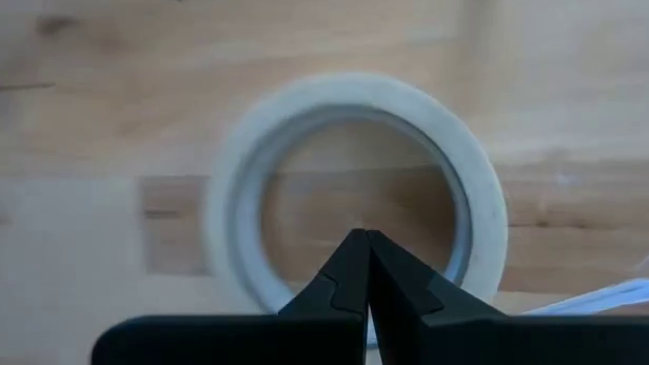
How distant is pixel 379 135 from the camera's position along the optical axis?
0.394ft

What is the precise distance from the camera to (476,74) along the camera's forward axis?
0.114 meters

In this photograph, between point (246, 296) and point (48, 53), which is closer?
point (246, 296)

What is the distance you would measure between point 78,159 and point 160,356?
0.534ft

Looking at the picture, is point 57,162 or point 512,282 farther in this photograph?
point 57,162

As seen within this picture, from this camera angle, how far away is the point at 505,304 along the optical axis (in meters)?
0.116

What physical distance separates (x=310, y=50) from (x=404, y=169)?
57 millimetres

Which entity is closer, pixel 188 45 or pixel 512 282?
pixel 512 282

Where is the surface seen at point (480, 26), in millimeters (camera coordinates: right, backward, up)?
(53, -112, 52)

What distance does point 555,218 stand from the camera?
11.0 cm

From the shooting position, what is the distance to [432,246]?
4.71 inches

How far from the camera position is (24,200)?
173mm

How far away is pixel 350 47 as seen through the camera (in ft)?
0.408

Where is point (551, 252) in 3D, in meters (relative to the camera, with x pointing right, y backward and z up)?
(0.076, -0.111, -0.024)

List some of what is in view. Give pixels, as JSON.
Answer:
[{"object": "white tape ring", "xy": [355, 189]}]

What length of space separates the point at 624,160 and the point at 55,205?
9.25 inches

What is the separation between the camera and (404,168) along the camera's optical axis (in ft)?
0.390

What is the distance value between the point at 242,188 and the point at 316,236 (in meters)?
0.034
